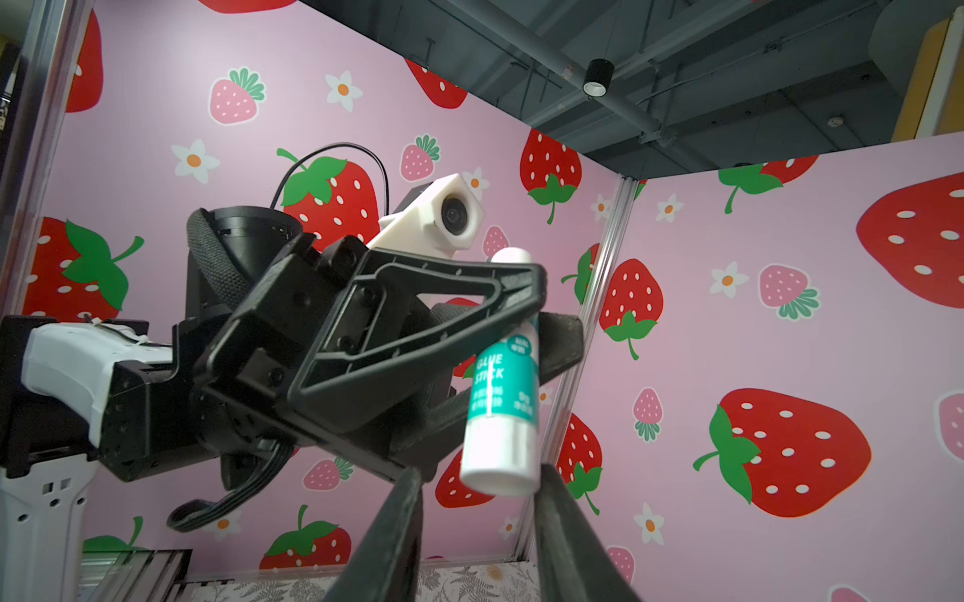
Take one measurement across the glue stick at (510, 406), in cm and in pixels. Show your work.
Real size ≈ 1.8 cm
Edges: (469, 406), (538, 406)
Apparent size = 538 − 469 = 69 px
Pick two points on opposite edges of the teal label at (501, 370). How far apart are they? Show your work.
Real size ≈ 1.7 cm
Edges: (476, 368), (537, 374)
Apparent size = √((537 − 476)² + (374 − 368)²) = 61 px
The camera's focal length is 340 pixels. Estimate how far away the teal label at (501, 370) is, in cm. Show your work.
Distance from the camera = focal length × real size ÷ apparent size = 340 × 1.7 ÷ 61 = 9.5 cm
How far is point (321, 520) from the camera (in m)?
0.67
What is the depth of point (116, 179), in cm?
49.1
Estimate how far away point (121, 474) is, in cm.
19.1
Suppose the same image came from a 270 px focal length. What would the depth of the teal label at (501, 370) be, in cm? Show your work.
Distance from the camera = focal length × real size ÷ apparent size = 270 × 1.7 ÷ 61 = 7.5 cm
